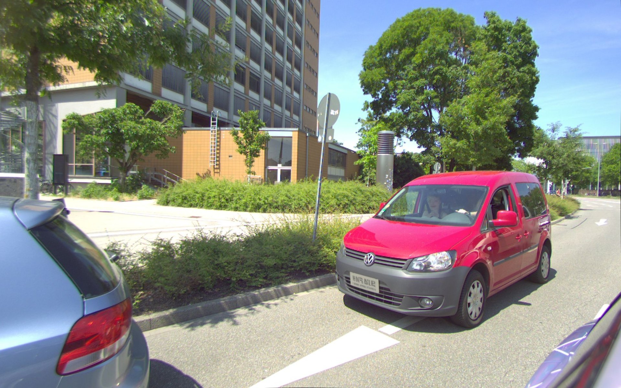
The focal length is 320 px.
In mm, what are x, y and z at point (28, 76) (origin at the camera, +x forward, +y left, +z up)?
(3463, 2998, 1182)

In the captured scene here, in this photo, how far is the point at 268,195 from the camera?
1509 cm

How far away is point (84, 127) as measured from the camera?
1997cm

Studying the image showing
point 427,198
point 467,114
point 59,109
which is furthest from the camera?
point 59,109

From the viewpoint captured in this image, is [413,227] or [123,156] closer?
[413,227]

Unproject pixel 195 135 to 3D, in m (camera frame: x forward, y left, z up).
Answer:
(24.73, 8.53, 4.05)

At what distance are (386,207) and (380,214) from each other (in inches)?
5.6

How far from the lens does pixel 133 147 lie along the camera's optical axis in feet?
70.4

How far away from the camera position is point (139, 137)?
19962 millimetres

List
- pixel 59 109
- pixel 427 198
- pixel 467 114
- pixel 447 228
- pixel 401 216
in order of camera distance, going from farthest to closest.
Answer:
pixel 59 109
pixel 467 114
pixel 427 198
pixel 401 216
pixel 447 228

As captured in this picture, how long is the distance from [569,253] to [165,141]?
20.5m

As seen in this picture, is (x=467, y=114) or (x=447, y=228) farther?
(x=467, y=114)

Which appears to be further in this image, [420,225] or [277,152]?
[277,152]

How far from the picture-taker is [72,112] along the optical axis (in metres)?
23.7

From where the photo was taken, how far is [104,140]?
66.0 ft

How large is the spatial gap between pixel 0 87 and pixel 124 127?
17269mm

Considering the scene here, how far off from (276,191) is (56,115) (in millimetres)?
20443

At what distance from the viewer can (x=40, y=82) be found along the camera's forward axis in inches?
160

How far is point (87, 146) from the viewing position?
19656mm

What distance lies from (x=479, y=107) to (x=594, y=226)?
8.45 m

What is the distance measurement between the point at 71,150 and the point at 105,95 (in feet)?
84.1

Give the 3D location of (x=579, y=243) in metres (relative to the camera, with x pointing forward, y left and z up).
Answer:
(9.18, -7.79, -1.47)

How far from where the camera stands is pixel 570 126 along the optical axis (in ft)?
90.4
